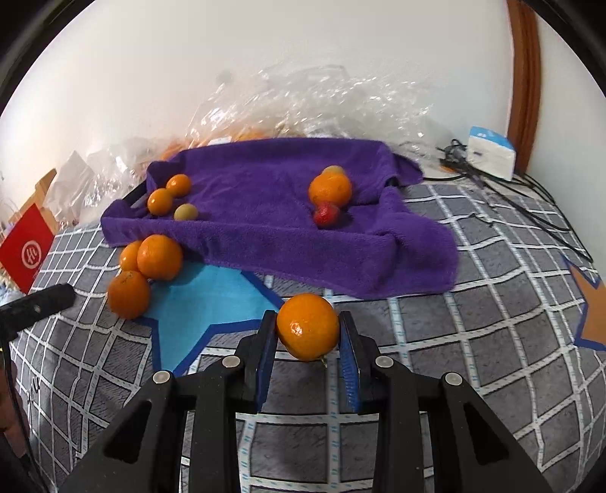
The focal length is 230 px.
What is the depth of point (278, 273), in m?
0.165
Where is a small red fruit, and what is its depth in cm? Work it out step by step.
Location: (327, 212)
Edge pixels: (316, 210), (336, 221)
Apparent size = sqrt((336 - 316)^2 + (221 - 210)^2) = 23 px
True size ≈ 1.9 cm
Distance from the camera = focal length * true size / apparent size = 230 * 1.9 / 23 = 19.0 cm
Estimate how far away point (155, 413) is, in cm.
4.5
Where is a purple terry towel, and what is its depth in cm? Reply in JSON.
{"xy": [249, 189], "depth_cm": 25.9}
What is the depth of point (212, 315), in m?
0.149
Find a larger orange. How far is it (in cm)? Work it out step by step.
Location: (329, 187)
Edge pixels: (308, 188), (352, 190)
Apparent size = sqrt((352 - 308)^2 + (190 - 188)^2) = 44 px
True size ≈ 3.9 cm
Distance from the camera = focal length * true size / apparent size = 230 * 3.9 / 44 = 20.4 cm
